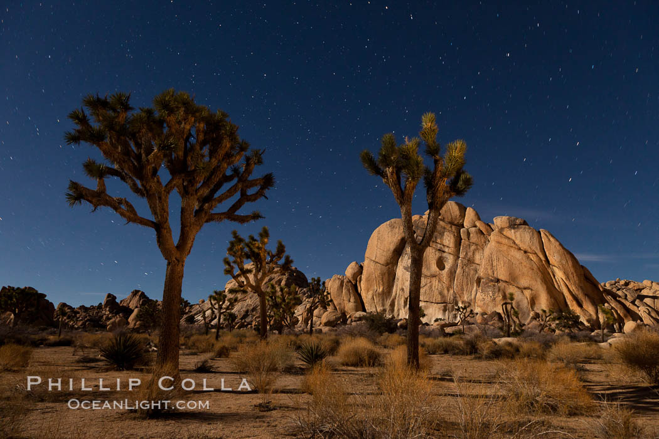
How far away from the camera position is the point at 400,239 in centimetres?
5344

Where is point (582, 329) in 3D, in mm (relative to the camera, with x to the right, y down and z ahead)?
(25874, 11282, 36000)

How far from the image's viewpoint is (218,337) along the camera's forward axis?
26.8m

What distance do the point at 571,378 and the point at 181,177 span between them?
1003cm

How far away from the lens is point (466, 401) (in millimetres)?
3721

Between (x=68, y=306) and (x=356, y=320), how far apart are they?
52.9m

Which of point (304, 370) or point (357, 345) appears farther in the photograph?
point (357, 345)

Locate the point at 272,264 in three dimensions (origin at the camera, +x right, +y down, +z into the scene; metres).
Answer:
(-3.41, 2.73, 21.09)

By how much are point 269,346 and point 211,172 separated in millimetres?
5592

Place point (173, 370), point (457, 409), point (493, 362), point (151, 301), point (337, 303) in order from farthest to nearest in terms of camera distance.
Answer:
point (151, 301), point (337, 303), point (493, 362), point (173, 370), point (457, 409)

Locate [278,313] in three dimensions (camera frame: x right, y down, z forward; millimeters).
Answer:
(-4452, 8323, 30969)

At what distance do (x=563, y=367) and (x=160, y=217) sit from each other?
1136 centimetres

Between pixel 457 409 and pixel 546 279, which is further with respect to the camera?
pixel 546 279

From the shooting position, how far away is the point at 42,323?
4991cm

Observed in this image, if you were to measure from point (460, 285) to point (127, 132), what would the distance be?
46.0m

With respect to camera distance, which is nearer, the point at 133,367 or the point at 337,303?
the point at 133,367

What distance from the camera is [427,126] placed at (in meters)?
12.1

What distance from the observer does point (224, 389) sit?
26.6 feet

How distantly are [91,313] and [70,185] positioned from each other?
66.6 meters

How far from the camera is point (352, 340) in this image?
16.8 meters

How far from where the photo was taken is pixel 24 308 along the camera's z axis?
129ft

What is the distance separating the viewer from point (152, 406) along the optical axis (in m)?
5.40

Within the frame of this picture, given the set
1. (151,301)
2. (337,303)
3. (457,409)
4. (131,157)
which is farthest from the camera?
(151,301)
